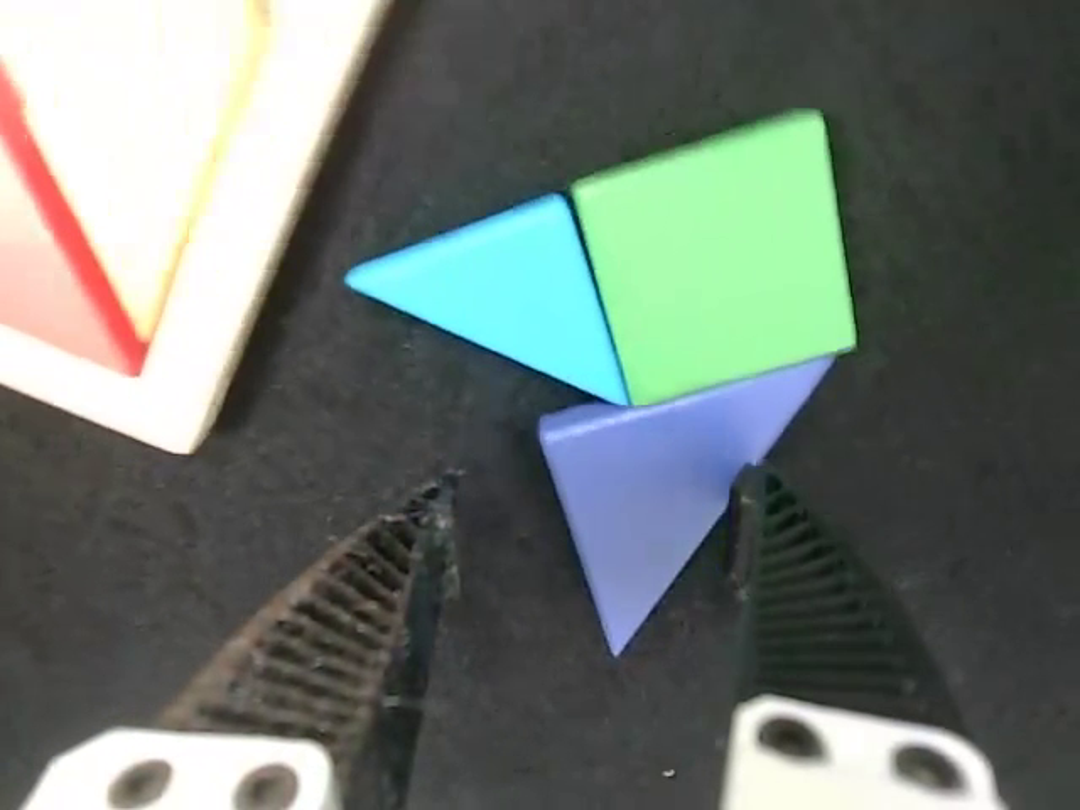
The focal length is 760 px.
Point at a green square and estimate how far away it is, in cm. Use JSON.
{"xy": [718, 253], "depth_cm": 11.3}
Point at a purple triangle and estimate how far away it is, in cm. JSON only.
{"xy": [662, 486], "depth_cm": 13.0}
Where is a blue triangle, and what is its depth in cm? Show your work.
Position in the image: (491, 299)
Edge pixels: (484, 346), (549, 194)
Size in pixels = sqrt((549 - 484)^2 + (346 - 194)^2) = 165 px
Physical size ≈ 2.5 cm
Distance from the camera = focal length * physical size / size in pixels = 760 * 2.5 / 165 = 11.5 cm
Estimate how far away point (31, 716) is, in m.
0.156
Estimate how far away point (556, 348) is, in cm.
11.9
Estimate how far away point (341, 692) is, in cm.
8.5
